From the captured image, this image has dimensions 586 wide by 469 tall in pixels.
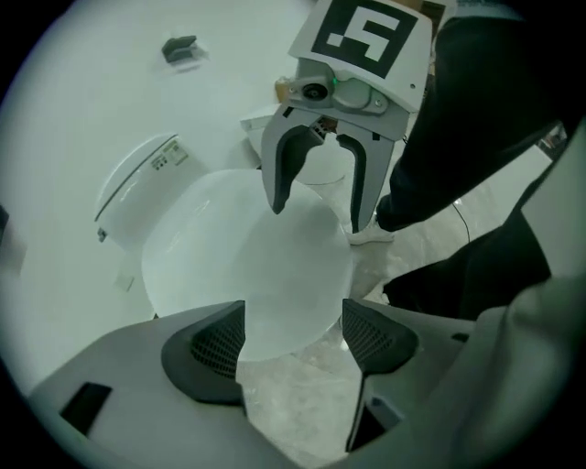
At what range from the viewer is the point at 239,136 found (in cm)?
82.4

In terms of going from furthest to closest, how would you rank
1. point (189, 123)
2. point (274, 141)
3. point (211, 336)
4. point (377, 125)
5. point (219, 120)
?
1. point (219, 120)
2. point (189, 123)
3. point (274, 141)
4. point (377, 125)
5. point (211, 336)

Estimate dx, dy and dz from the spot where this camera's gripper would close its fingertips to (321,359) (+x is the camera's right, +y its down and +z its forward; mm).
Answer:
(102, 442, 323)

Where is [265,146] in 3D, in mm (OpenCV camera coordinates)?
(-30, -92, 127)

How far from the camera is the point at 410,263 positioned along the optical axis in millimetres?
519

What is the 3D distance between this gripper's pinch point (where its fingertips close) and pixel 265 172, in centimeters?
13.1

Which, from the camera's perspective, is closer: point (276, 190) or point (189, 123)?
point (276, 190)

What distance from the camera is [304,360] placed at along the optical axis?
43.6 cm

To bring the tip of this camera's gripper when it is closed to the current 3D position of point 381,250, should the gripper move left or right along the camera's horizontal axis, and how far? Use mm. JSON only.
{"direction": "right", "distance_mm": 396}

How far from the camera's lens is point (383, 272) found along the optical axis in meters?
0.531

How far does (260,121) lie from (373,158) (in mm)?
828

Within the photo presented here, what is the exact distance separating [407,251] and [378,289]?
0.864 ft

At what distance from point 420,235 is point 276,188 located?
2.570 ft

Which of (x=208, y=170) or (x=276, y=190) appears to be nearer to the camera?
(x=276, y=190)

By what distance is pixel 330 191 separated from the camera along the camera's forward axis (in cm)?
84.3

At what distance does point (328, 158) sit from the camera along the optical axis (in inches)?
29.02

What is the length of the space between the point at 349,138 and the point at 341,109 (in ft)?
0.086

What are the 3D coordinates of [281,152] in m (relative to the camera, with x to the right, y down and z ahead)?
(-0.013, -0.084, 0.128)

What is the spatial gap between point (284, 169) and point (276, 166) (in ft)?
0.038

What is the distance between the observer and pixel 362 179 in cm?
10.5

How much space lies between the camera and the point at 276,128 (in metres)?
0.116

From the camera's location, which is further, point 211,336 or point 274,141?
point 274,141

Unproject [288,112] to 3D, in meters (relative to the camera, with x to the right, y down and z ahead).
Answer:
(-0.005, -0.117, 0.107)

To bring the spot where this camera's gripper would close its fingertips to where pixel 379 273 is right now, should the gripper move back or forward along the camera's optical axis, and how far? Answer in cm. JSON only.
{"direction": "forward", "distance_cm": 42.3}

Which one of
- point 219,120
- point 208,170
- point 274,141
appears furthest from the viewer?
point 219,120

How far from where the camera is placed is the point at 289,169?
0.149 meters

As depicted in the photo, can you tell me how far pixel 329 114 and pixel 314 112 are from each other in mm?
14
